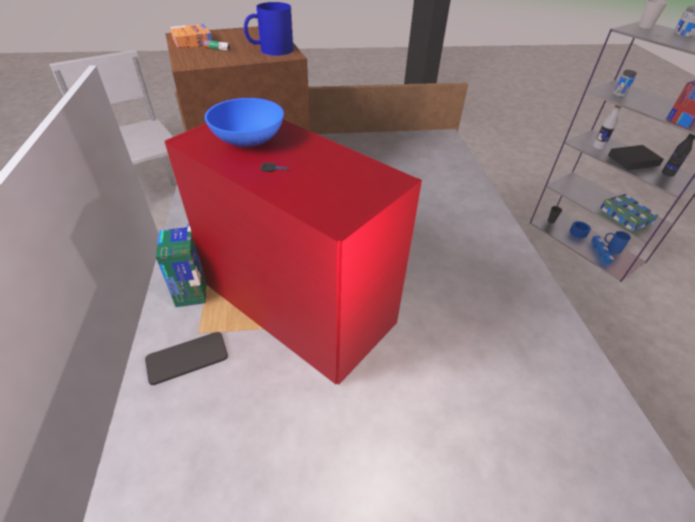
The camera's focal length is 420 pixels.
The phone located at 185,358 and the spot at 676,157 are 229.7 cm apart.
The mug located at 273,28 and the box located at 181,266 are 59.1 cm apart.
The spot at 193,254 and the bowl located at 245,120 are 30.2 cm apart.
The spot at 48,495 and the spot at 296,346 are 67.0 cm apart.
